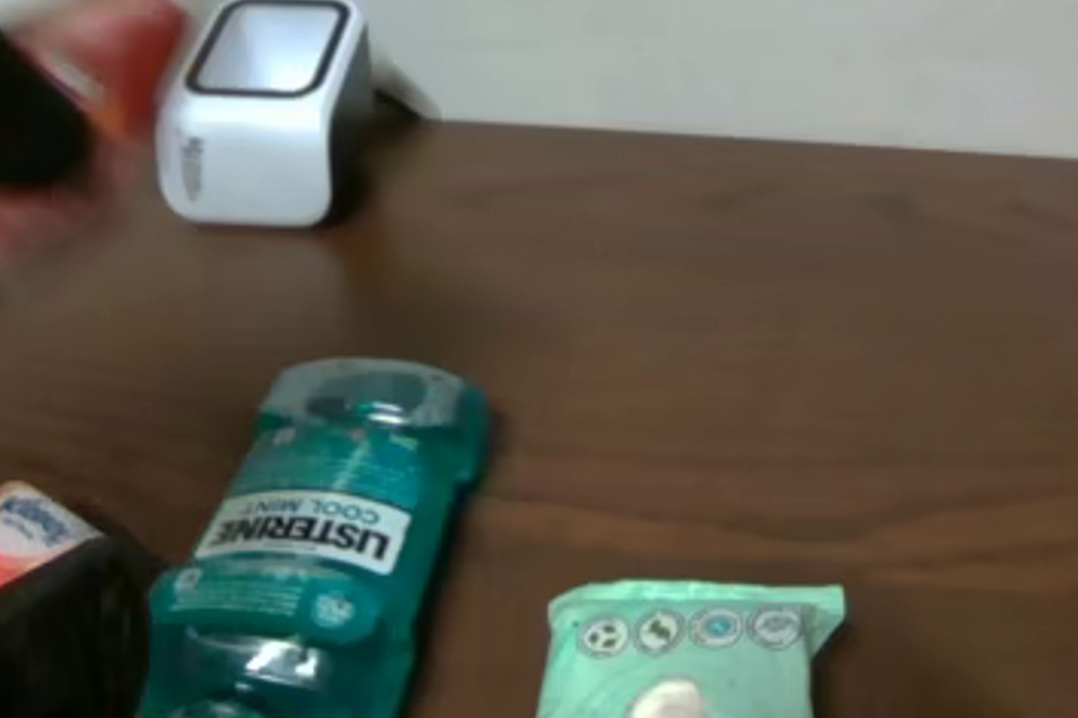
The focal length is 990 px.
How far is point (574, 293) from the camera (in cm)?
45.3
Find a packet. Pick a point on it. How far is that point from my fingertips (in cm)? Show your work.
Where the fingertips would meet: pixel (625, 629), depth ≈ 9.5 cm
Packet: pixel (674, 716), depth ≈ 23.2 cm
Ahead = object depth − fingertip depth = 23.2 − 9.5 = 13.7 cm
Right of the fingertips ≈ 1.1 cm
Down from the fingertips ≈ 7.1 cm
Total distance = √(ahead² + right² + down²) = √(13.7² + 1.1² + 7.1²) = 15.5 cm
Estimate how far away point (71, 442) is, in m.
0.36
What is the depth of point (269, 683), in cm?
23.8
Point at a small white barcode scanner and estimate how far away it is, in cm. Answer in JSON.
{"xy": [266, 104], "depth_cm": 47.6}
